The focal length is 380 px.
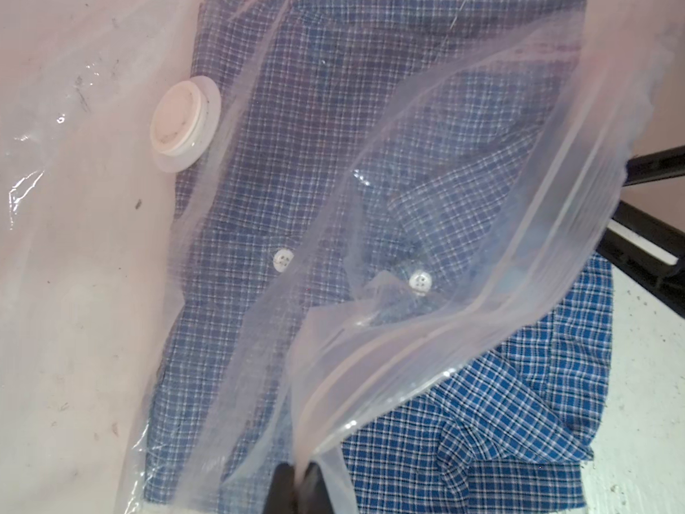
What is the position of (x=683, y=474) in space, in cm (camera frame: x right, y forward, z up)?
(19.6, 24.8, -12.0)

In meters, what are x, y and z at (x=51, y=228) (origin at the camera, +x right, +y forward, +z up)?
(-0.185, 0.216, 0.017)

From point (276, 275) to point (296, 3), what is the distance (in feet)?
0.496

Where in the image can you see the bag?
(481,223)

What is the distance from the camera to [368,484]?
0.196 m

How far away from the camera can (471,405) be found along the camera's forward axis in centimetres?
20.2

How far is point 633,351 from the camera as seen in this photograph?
252 mm

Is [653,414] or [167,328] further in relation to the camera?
[653,414]

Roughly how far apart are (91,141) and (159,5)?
9.4cm

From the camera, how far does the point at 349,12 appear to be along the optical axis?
0.741 ft

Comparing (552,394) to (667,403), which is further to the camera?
(667,403)

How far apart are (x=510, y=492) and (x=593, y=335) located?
0.087 metres

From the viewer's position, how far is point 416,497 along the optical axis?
198 millimetres

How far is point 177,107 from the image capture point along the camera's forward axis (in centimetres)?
22.2

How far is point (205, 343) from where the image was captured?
0.202 metres

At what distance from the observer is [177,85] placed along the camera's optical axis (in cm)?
22.7

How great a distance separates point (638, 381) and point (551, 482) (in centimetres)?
8.9
